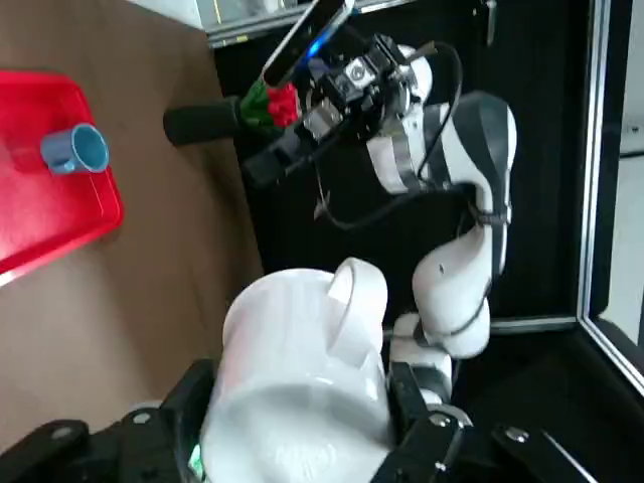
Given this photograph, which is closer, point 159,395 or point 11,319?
point 11,319

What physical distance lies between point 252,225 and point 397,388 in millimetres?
1347

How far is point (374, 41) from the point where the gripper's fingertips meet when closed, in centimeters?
40.9

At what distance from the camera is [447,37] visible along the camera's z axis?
1114 mm

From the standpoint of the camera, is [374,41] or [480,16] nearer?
[374,41]

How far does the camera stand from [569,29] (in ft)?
3.445

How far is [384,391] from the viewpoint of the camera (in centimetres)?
13.1

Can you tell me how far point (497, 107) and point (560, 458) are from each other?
480 mm

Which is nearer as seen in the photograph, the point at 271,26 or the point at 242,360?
the point at 242,360

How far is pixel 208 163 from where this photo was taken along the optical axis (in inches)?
46.23

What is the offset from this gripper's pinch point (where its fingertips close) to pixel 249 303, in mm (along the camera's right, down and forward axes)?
(-22, -28, 2)

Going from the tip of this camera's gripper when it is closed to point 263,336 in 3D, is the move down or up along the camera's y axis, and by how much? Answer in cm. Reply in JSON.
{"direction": "up", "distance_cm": 2.0}

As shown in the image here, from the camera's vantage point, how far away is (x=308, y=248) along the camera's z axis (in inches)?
52.89

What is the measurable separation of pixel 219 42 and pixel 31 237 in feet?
3.219

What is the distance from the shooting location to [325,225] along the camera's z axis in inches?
51.47

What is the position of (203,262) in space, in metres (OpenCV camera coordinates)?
(-0.328, 0.041, 1.069)

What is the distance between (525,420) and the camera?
1064mm

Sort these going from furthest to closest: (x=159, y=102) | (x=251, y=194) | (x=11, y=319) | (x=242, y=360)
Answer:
(x=251, y=194), (x=159, y=102), (x=11, y=319), (x=242, y=360)

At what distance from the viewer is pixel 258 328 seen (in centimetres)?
14.0

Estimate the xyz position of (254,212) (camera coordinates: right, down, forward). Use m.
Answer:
(-0.240, -0.118, 1.350)

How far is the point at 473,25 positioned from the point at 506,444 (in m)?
1.260

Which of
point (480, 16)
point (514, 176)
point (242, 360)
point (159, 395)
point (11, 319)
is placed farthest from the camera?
point (514, 176)

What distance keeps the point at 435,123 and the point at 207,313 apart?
2.650ft

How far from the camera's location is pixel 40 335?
576 mm

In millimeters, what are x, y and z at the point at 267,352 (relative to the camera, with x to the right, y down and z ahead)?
(-19, 35, 128)

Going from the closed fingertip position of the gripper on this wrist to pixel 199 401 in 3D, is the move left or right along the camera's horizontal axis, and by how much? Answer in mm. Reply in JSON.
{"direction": "left", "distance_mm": 32}

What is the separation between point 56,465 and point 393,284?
4.217 feet
